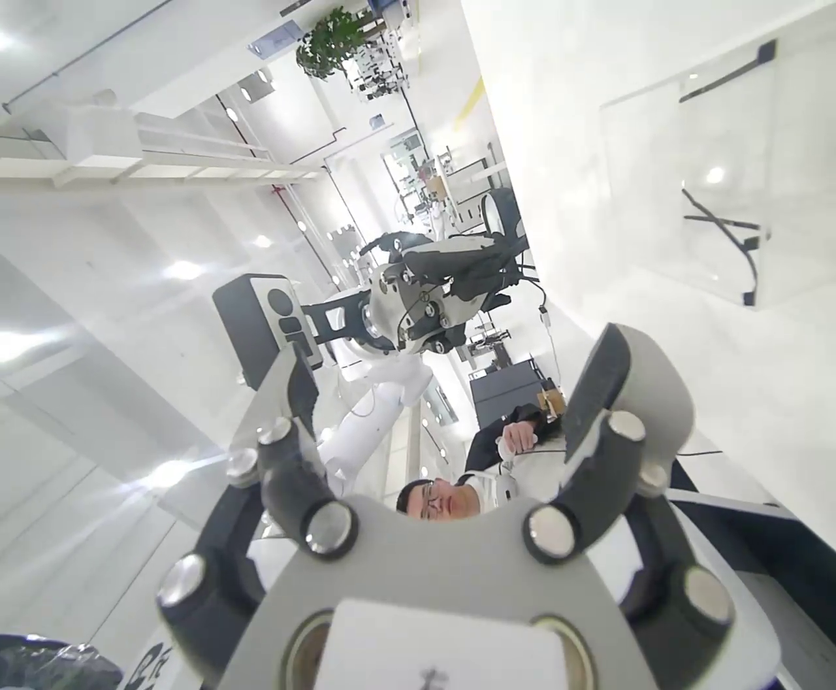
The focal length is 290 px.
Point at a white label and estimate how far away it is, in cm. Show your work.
Position in the image: (379, 645)
Edges: (326, 644), (561, 644)
Span in pixels = 561 - 326 = 235 px
True span ~ 3.6 cm
Distance from the camera = focal length * true span / span in pixels = 290 * 3.6 / 235 = 4.4 cm
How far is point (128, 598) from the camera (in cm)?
277.6
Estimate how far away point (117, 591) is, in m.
2.72
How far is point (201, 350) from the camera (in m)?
4.05
